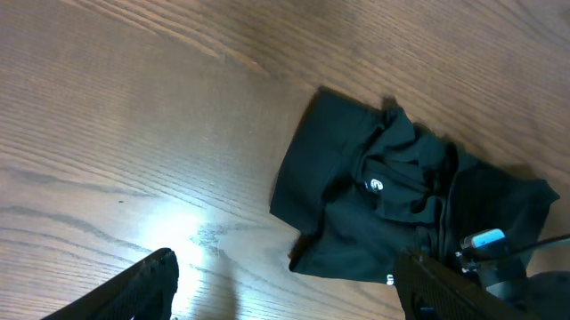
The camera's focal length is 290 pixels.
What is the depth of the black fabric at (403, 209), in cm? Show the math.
Real span: about 21.5 cm
Edges: (367, 280), (440, 139)
Apparent span = sqrt((440 - 367)^2 + (280 - 139)^2) = 159 px
Depth = focal length * real span / apparent span = 290 * 21.5 / 159 = 39.2 cm
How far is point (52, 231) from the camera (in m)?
0.328
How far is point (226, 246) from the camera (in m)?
0.368
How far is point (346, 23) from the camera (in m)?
0.373
